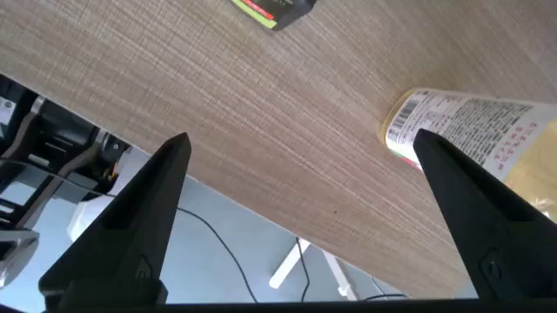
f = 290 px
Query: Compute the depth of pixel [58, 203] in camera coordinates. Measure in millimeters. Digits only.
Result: 1002
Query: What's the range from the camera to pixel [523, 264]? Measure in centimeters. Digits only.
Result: 7.0
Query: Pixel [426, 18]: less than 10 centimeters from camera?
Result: no
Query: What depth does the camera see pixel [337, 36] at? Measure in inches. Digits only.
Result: 9.0
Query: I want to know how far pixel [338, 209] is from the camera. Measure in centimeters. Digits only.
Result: 27.9
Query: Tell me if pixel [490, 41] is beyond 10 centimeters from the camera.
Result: yes
